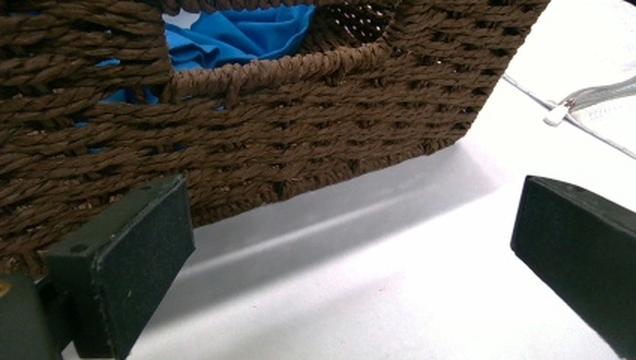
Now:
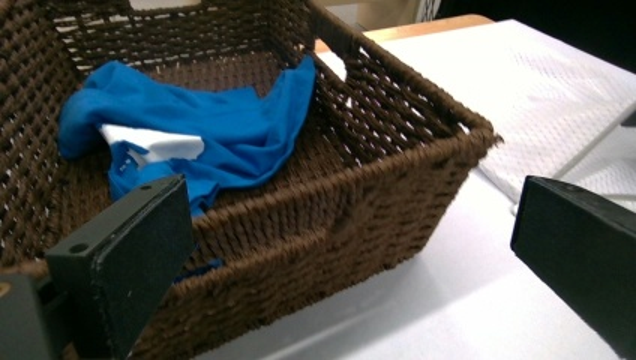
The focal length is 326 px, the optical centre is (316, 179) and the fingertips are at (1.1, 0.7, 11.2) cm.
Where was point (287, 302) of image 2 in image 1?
[312, 164]
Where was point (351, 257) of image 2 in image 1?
[395, 110]
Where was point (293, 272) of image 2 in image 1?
[328, 105]
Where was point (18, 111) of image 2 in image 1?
out of view
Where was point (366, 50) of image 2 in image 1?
out of view
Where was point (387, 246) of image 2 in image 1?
[434, 110]
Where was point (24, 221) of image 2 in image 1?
out of view
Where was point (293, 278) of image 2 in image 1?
[326, 119]
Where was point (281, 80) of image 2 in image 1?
out of view
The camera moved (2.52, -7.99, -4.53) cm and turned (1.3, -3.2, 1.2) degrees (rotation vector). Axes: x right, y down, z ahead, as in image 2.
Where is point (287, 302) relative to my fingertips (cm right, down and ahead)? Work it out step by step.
Match in image 1: (312, 164)
Lens distortion: small
Without the rotation = (312, 164) rotated by (-1.3, 3.2, -1.2) degrees = (330, 171)
Parallax in y = 171 - 302 = -131 px
Pixels from centre = 171 - 179 = -8 px
Depth = (focal length * move down - pixels from centre * move ahead) / parallax = (326 * (-7.99) - (-8) * (-4.53)) / (-131) = (-2604.74 - 36.24) / (-131) = -2640.98 / (-131) = 20.2 cm
Right of the camera = (x - centre x) * depth / focal length = (287 - 316) * 20.2 / 326 = -1.8 cm
Down from the camera = (y - centre y) * depth / focal length = (302 - 179) * 20.2 / 326 = 7.6 cm
Offset = (right, down, depth) - fingertips = (-1.8, 7.6, 20.2) - (1.1, 0.7, 11.2) = (-2.9, 6.9, 9.0) cm
Is that point where the fingertips would close? no
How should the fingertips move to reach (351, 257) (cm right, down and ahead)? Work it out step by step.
Match in image 1: (395, 110)
Lens distortion: small
Without the rotation = (395, 110) rotated by (-1.3, 3.2, -1.2) degrees = (413, 115)
Parallax in y = 115 - 257 = -142 px
Pixels from centre = 115 - 179 = -64 px
Depth = (focal length * move down - pixels from centre * move ahead) / parallax = (326 * (-7.99) - (-64) * (-4.53)) / (-142) = (-2604.74 - 289.92) / (-142) = -2894.66 / (-142) = 20.4 cm
Right of the camera = (x - centre x) * depth / focal length = (351 - 316) * 20.4 / 326 = 2.2 cm
Down from the camera = (y - centre y) * depth / focal length = (257 - 179) * 20.4 / 326 = 4.9 cm
Offset = (right, down, depth) - fingertips = (2.2, 4.9, 20.4) - (1.1, 0.7, 11.2) = (1.1, 4.2, 9.2) cm
Is that point where the fingertips would close? no
